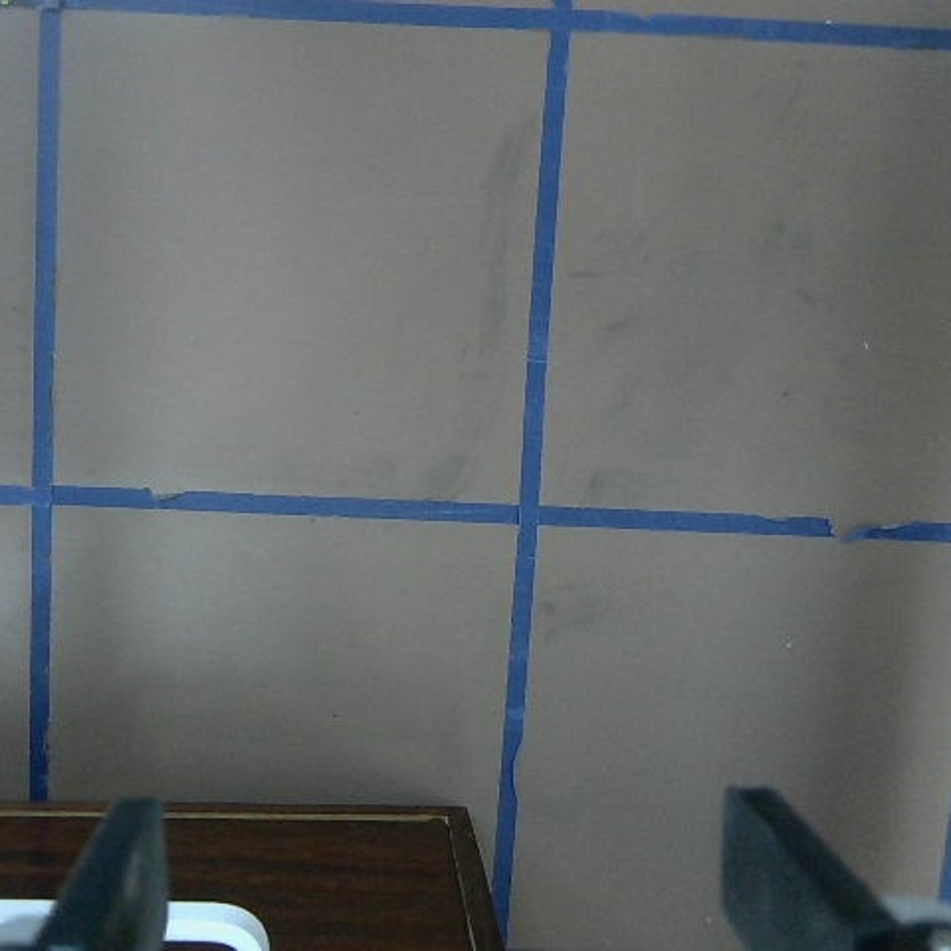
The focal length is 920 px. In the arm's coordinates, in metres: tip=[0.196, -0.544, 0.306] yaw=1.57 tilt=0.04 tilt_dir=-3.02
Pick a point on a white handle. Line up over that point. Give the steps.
White handle: pixel (212, 922)
Going straight down, the gripper lands at: (397, 556)
Offset right in the picture ≈ -0.068 m
Offset up in the picture ≈ -0.100 m
Picture right, in the arm's axes = (cos(yaw), sin(yaw)) = (cos(1.57), sin(1.57)) = (0.001, 1.000)
Picture up, in the arm's axes = (-sin(yaw), cos(yaw)) = (-1.000, 0.001)
Move = offset right · picture right + offset up · picture up = -0.068 · (0.001, 1.000) + (-0.100) · (-1.000, 0.001) = (0.100, -0.068) m
Target = tip + move = (0.196, -0.544) + (0.100, -0.068) = (0.296, -0.612) m
Distance to move = √(0.100² + (-0.068)²) = 0.121 m
Lined up before moving (within 0.02 m)? 0.121 ≥ 0.02, so no
